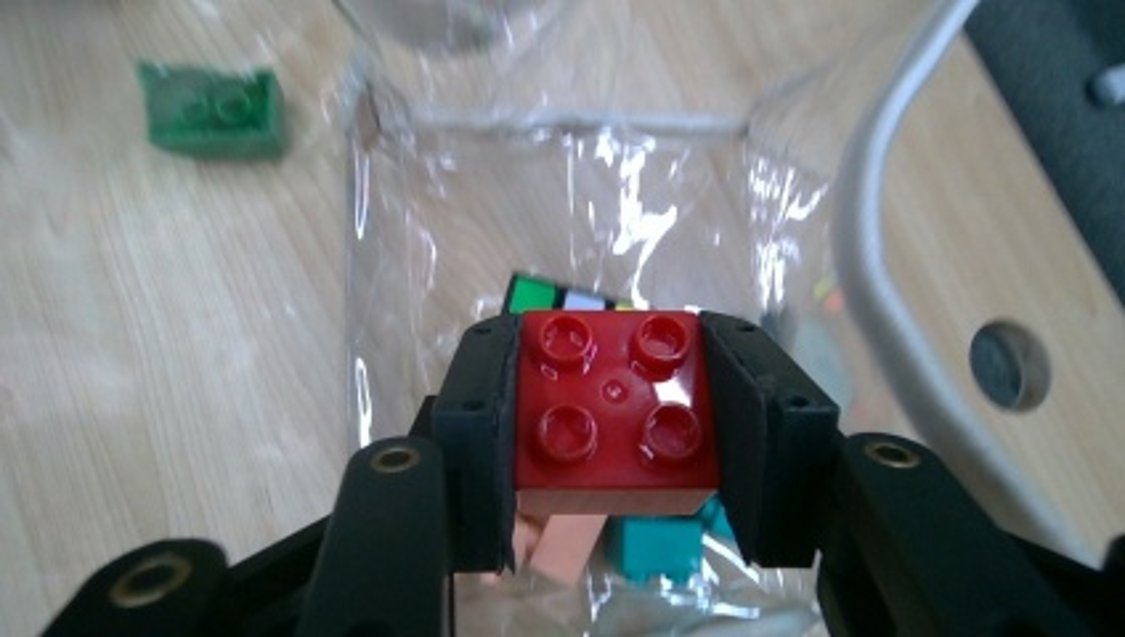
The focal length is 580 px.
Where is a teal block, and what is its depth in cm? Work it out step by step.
Position in the image: (654, 550)
Opposite edges: (608, 549), (701, 549)
Apparent size = 701 - 608 = 93 px
Actual size ≈ 3.6 cm
Depth = focal length × actual size / apparent size = 580 × 3.6 / 93 = 22.5 cm
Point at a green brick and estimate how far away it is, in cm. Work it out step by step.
Position in the image: (216, 112)
Opposite edges: (208, 158), (214, 73)
Apparent size = √((214 - 208)² + (158 - 73)²) = 85 px
Actual size ≈ 3.4 cm
Depth = focal length × actual size / apparent size = 580 × 3.4 / 85 = 23.2 cm
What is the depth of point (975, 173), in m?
0.323
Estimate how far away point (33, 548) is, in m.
0.212
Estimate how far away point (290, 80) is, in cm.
26.3
